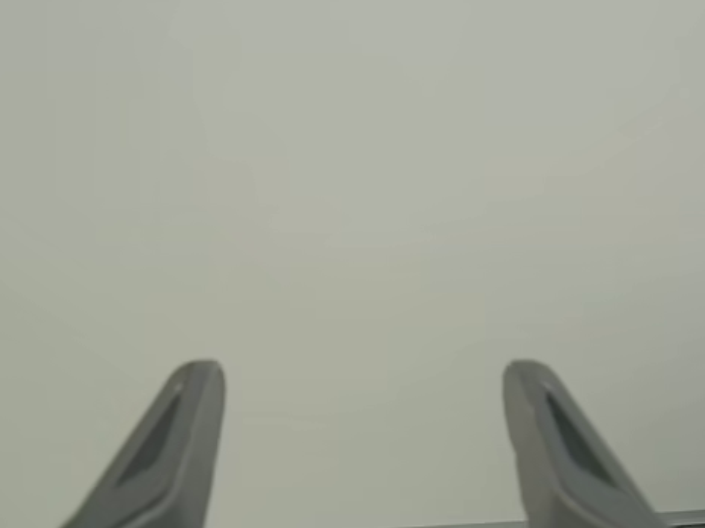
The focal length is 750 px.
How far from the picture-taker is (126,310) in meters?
0.650

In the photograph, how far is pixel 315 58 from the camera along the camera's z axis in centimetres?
59.9

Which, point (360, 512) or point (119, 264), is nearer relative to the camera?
point (119, 264)

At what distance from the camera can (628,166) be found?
2.169 feet

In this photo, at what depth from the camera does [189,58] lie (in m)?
0.588

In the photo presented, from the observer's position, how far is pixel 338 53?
600 millimetres

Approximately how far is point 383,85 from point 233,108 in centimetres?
12.1

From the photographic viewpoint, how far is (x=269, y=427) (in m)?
0.707

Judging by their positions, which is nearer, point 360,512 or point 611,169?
point 611,169

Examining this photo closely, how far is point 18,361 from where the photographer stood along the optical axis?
0.655 m

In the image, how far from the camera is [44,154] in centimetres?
59.9

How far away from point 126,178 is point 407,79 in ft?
0.787

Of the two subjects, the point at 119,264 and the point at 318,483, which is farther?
the point at 318,483

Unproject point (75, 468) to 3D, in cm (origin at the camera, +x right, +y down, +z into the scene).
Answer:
(-26.1, 19.3, 69.6)

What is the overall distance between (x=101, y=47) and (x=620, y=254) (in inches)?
18.84

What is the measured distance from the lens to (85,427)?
2.244 ft

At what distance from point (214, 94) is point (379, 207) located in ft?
0.530

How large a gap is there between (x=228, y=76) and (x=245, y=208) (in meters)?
0.106

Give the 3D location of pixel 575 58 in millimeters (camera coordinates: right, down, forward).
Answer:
(185, -170, 622)

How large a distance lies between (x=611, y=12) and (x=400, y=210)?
0.235 metres

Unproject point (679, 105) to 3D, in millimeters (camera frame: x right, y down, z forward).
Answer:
(286, -139, 647)
